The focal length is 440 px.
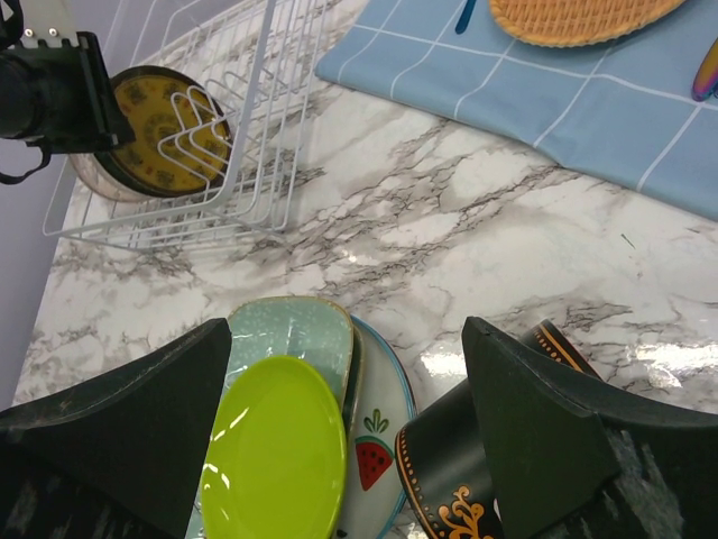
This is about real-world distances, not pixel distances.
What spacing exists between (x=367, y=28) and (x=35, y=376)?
2.197 feet

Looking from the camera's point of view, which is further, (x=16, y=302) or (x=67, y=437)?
(x=16, y=302)

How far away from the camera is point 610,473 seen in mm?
61

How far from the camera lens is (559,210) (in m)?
0.33

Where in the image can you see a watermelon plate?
[388, 438]

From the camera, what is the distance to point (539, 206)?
1.115ft

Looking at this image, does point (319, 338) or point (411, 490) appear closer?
point (411, 490)

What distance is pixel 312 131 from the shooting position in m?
0.50

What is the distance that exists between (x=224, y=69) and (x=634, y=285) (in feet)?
1.96

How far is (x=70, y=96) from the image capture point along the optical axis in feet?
1.19

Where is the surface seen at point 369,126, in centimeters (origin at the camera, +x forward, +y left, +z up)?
(45.6, -0.8, 15.1)

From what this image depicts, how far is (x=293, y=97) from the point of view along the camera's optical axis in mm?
533

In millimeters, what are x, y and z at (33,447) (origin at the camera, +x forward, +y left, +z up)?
(60, 46, -24)

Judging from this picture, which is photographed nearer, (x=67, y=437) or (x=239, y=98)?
(x=67, y=437)

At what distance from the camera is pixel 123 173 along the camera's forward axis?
48.3cm

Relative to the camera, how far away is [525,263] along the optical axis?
33.2 cm

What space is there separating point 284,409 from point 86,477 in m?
0.26

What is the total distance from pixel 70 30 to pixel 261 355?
312 millimetres
